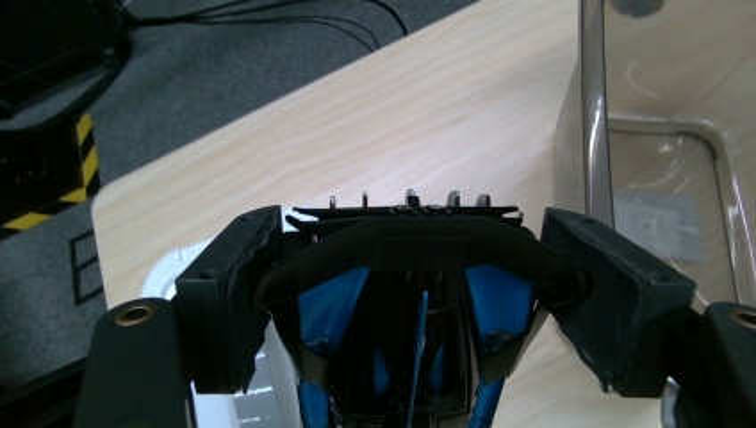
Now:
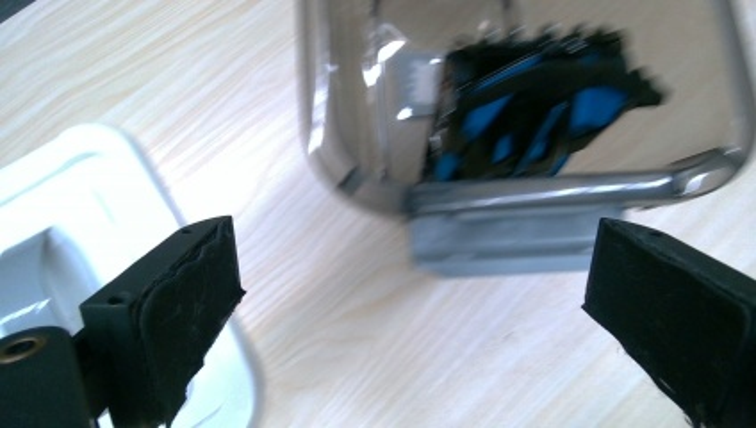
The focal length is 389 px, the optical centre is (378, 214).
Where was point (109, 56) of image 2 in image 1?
[328, 149]
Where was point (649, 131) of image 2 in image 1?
out of view
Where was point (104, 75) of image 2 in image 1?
[321, 164]
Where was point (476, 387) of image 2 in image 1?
out of view
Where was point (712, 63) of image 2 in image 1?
out of view
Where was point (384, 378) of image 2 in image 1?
out of view
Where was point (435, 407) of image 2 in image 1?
out of view
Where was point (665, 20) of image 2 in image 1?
out of view
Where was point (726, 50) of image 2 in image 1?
out of view
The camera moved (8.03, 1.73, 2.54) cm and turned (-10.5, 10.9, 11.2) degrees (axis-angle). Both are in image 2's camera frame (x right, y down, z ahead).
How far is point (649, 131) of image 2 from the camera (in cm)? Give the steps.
In image 1: out of view, so can't triangulate
Depth ≈ 27.3 cm
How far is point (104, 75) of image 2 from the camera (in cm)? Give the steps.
In image 1: (321, 164)
Lens distortion: small
Corrected for the turn = (321, 164) rotated by (10.5, -10.9, -11.2) degrees = (222, 106)
Disparity in x = 222 − 104 = 118 px
Pixels from centre = 222 − 378 = -156 px
Depth = (focal length × move right − pixels from centre × move ahead) ÷ disparity = (389 × 8.03 − (-156) × 2.54) ÷ 118 = (3123.67 − (-396.24)) ÷ 118 = 3519.91 ÷ 118 = 29.8 cm
